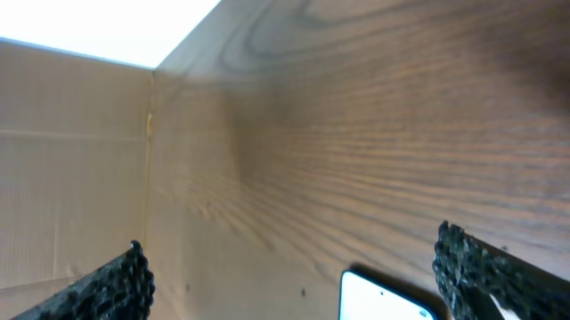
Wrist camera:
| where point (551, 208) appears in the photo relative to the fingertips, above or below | above |
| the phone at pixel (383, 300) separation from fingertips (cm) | 13.4 |
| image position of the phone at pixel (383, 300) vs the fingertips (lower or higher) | lower |
